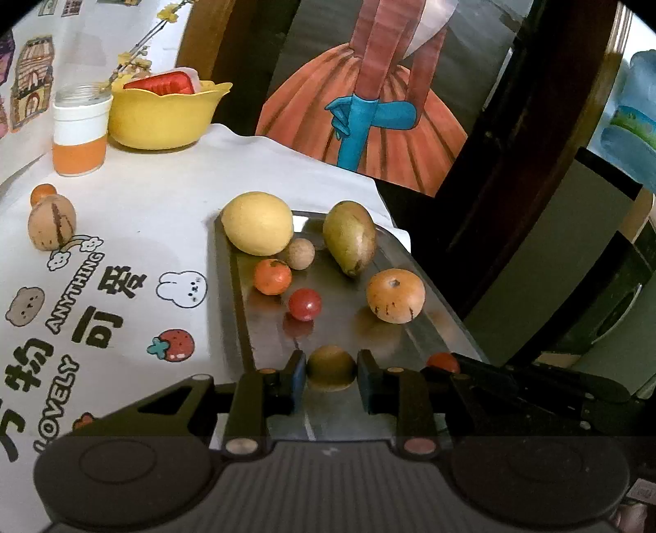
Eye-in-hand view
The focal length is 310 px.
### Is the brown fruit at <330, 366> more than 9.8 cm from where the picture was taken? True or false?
True.

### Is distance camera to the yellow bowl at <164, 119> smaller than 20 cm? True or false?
False.

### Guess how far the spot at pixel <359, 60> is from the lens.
61.6 cm.

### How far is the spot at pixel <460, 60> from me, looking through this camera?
62.3 cm.

